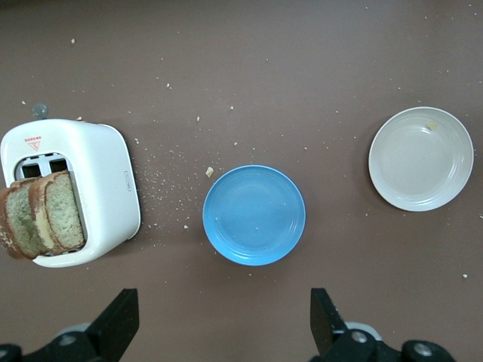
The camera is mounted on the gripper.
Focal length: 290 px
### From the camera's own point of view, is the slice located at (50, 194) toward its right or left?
left

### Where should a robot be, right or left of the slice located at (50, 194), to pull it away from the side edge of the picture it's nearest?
right

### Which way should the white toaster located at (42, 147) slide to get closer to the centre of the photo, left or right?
right

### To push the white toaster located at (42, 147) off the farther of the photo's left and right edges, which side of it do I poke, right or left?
left

